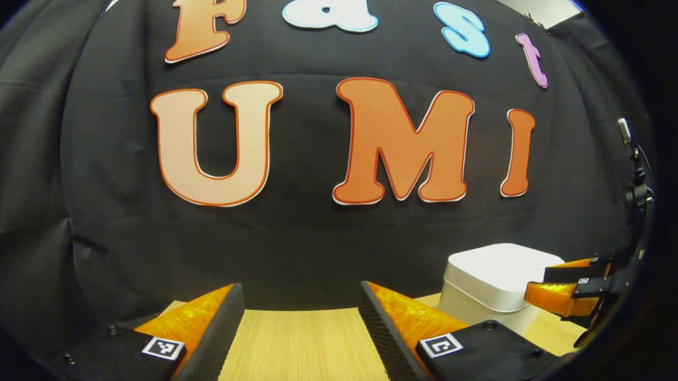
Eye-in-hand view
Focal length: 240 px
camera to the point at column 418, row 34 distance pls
approx. 47.4 cm
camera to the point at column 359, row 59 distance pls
approx. 46.0 cm
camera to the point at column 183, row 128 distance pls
approx. 41.5 cm
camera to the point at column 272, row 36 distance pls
approx. 41.4 cm
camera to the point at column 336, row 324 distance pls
approx. 54.0 cm
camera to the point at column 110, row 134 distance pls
approx. 32.9 cm
